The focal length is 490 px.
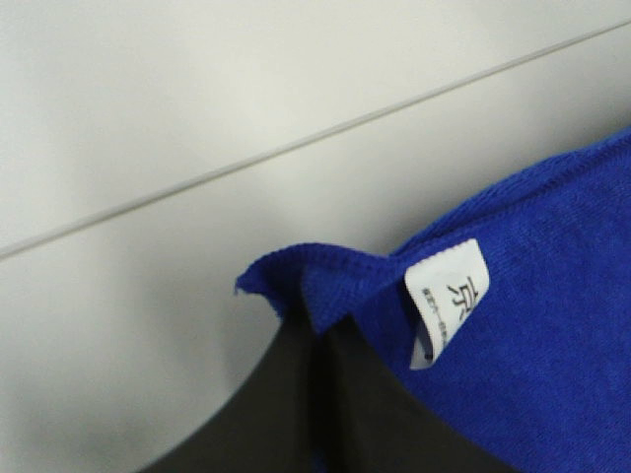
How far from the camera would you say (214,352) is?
0.619ft

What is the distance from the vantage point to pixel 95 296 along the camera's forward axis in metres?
0.187

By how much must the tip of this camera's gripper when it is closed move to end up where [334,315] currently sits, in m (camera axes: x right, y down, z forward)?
(0.005, -0.010, -0.014)

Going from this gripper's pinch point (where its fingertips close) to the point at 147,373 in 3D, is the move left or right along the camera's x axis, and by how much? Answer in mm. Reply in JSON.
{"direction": "left", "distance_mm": 61}

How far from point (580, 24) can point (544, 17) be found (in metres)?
0.024

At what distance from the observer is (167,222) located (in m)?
0.203

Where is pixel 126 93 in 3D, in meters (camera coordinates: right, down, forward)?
(-0.083, -0.054, 0.218)

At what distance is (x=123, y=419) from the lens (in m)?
0.175

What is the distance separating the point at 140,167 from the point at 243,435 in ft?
0.532

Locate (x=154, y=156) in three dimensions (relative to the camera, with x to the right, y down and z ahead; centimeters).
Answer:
(-6.9, -2.5, 21.1)

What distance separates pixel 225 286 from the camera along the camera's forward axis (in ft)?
0.650

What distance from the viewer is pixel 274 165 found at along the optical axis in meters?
0.222

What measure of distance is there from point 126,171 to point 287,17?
11.6 centimetres

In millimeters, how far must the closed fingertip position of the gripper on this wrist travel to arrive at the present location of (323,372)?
18

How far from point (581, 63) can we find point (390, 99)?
0.420 feet

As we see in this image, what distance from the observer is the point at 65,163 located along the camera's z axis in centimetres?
20.1

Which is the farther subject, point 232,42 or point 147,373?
point 232,42

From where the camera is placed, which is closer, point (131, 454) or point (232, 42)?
point (131, 454)

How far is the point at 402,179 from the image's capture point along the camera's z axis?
0.768ft

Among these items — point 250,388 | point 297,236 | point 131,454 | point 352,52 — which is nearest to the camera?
point 250,388

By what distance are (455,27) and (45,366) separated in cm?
25.8

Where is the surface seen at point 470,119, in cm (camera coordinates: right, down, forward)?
(8.2, -5.0, 25.6)

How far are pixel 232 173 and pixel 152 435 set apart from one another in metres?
0.107

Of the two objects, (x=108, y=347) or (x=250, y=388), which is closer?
(x=250, y=388)

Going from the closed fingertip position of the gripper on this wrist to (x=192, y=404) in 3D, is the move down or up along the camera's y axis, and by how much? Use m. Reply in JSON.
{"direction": "down", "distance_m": 0.038}

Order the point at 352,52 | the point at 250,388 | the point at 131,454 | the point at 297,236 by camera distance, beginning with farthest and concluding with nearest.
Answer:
the point at 352,52 → the point at 297,236 → the point at 131,454 → the point at 250,388

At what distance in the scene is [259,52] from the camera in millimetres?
241
